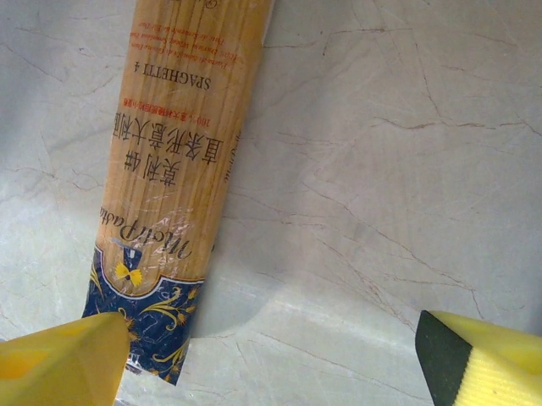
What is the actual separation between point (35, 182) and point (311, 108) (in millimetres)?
209

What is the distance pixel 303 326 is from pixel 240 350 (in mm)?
46

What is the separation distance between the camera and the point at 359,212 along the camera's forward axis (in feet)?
0.60

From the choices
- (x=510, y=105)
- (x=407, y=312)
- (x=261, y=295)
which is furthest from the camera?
(x=261, y=295)

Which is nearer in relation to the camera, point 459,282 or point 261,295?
point 459,282

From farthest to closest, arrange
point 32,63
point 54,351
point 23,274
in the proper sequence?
point 23,274 > point 32,63 > point 54,351

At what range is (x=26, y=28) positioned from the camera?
23.3 centimetres

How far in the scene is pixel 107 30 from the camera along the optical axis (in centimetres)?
21.6

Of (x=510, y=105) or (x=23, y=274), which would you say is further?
(x=23, y=274)

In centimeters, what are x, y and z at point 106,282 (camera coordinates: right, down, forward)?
(-9.8, 4.7, 20.1)

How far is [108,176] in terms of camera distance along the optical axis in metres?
0.20

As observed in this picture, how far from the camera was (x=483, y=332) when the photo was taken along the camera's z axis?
0.249 ft

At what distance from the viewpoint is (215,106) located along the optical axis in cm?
17.6

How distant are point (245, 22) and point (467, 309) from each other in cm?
18.9

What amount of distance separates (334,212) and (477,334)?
11.6 cm

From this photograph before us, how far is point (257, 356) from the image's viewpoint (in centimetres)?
21.0

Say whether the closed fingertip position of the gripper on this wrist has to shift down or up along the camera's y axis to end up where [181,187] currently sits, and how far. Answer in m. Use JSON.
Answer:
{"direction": "up", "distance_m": 0.044}

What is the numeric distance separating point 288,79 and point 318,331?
148 mm

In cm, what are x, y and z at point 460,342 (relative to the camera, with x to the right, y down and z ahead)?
(4.3, 3.1, 7.3)

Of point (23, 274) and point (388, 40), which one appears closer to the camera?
point (388, 40)

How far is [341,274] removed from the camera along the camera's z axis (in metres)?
0.19

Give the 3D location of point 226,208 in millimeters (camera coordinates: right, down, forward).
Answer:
(-25, 3, 205)

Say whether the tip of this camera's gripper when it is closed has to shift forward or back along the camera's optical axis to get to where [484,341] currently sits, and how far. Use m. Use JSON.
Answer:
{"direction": "back", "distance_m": 0.022}

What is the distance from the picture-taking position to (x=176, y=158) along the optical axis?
0.18m

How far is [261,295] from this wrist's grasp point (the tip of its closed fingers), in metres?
0.11

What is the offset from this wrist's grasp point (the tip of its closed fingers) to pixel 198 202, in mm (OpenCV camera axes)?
(-39, -36, 92)

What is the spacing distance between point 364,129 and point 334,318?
10.9 centimetres
